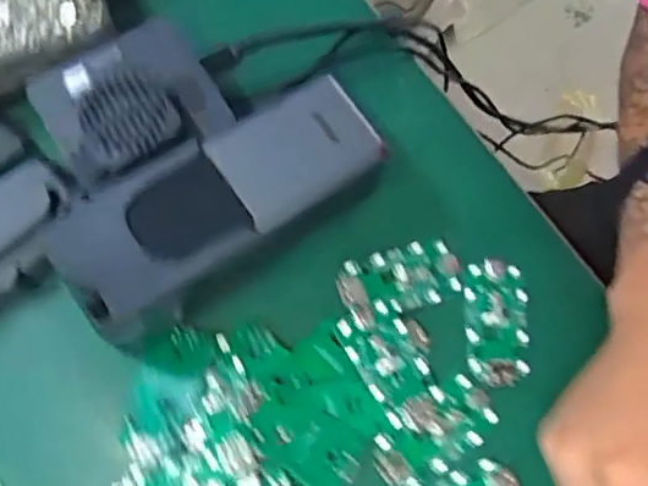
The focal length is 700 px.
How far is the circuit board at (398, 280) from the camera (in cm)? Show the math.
Opposite edges: (338, 294), (460, 264)
Physical span ≈ 6.5 cm
Span in pixels = √((460 - 338)² + (294 - 264)²) = 126 px
Depth = focal length × physical span / span in pixels = 700 × 6.5 / 126 = 36.1 cm
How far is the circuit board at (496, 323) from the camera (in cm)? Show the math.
Opposite edges: (492, 259), (497, 387)
Physical span ≈ 6.8 cm
Span in pixels = √((497 - 492)² + (387 - 259)²) = 128 px
Depth = focal length × physical span / span in pixels = 700 × 6.8 / 128 = 37.2 cm
